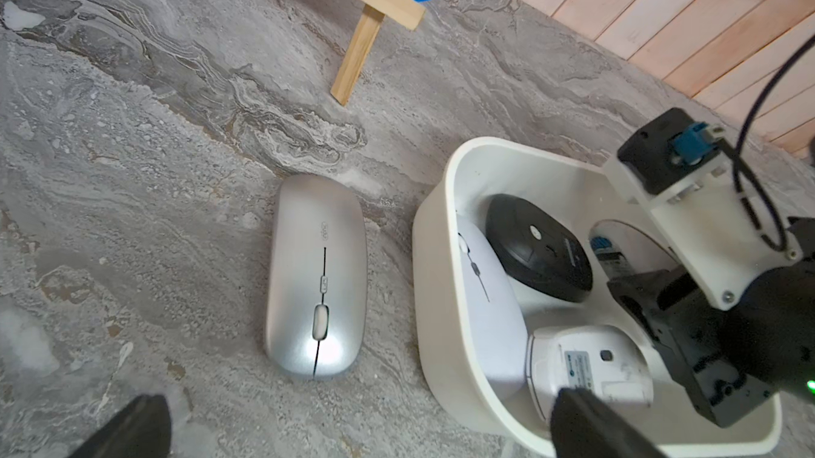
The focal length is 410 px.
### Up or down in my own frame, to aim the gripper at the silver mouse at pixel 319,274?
down

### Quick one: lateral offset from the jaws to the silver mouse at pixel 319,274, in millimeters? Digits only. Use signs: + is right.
-23

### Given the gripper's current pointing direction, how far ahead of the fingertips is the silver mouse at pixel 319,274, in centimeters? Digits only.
11

